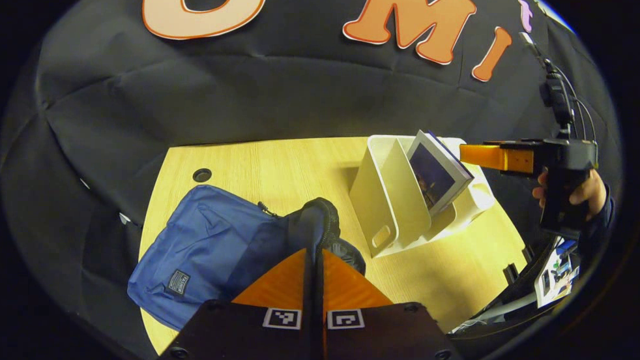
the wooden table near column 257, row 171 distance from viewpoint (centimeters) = 56.2
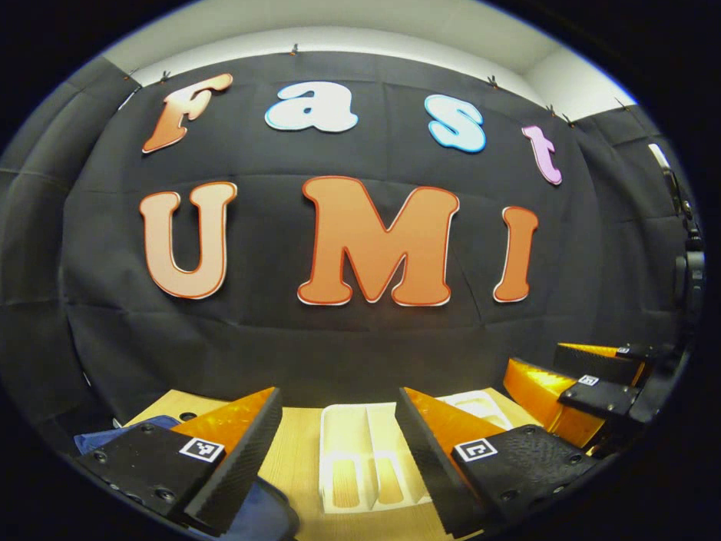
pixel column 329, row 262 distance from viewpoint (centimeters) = 52.8
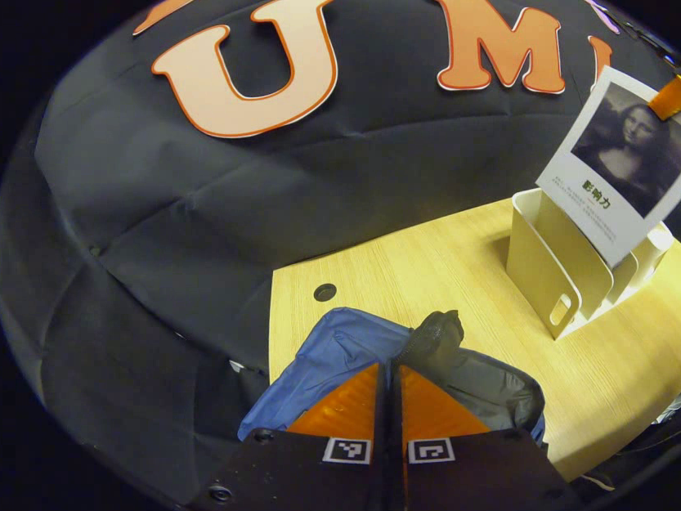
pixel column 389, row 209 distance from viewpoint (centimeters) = 62.0
